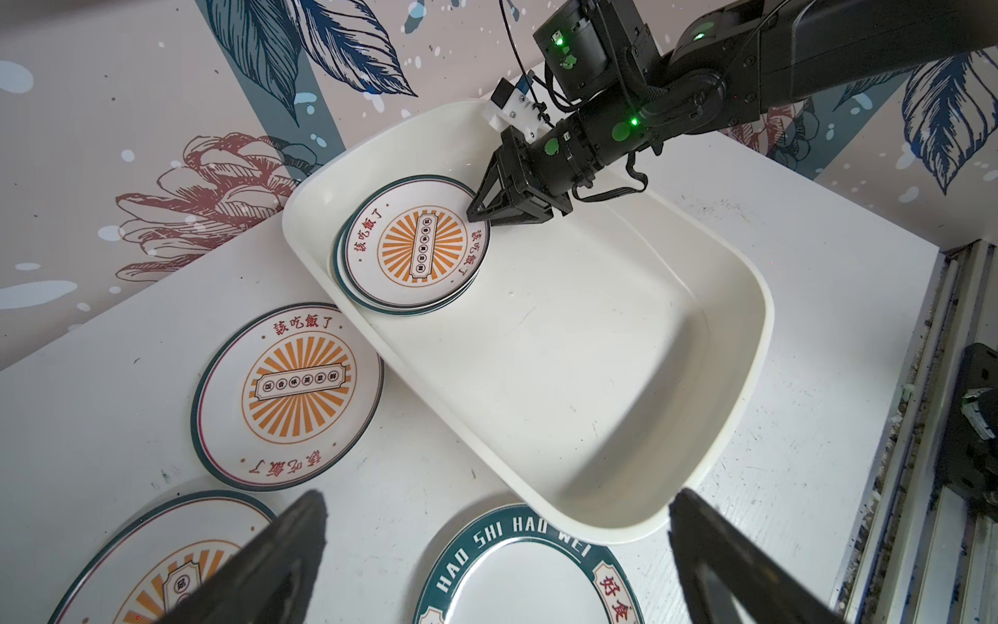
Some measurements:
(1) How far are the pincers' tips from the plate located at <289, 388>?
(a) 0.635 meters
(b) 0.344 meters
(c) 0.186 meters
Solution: (b)
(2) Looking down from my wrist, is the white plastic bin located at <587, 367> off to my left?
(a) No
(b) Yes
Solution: (a)
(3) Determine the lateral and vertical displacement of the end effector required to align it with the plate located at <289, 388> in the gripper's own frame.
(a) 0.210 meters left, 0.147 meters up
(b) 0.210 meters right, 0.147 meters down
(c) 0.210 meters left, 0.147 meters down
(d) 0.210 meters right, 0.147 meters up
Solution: (c)
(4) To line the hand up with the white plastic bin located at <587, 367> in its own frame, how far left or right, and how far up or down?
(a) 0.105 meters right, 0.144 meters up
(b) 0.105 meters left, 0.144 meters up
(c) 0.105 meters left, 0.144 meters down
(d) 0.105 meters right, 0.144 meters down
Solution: (d)
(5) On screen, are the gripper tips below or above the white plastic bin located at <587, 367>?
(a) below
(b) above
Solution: (a)
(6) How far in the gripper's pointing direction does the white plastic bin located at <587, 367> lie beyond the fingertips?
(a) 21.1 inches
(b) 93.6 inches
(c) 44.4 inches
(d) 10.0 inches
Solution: (d)
